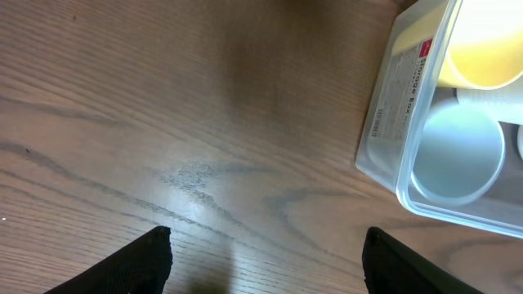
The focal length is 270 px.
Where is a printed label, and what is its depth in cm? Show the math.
Pixel: (398, 97)
Endpoints: (387, 138), (412, 47)
Span in pixels = sqrt((412 - 387)^2 + (138 - 47)^2) = 94 px
Actual span: about 7.3 cm
Distance = focal length * actual span / span in pixels = 270 * 7.3 / 94 = 21.0 cm
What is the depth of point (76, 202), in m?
0.25
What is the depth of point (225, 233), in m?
0.27
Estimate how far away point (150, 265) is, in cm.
8.2
